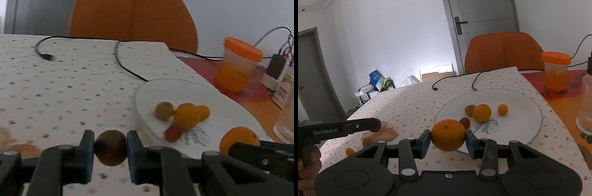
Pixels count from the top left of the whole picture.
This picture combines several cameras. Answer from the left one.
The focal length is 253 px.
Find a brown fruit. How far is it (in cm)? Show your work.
Position in the image: (110, 147)
Endpoints: (111, 130), (111, 166)
Apparent size = 166 - 130 = 36 px
Physical size ≈ 2.1 cm
Distance = focal length * physical size / apparent size = 253 * 2.1 / 36 = 14.8 cm
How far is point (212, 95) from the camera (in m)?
0.407
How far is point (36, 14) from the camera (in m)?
1.657
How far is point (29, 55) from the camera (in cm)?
45.1
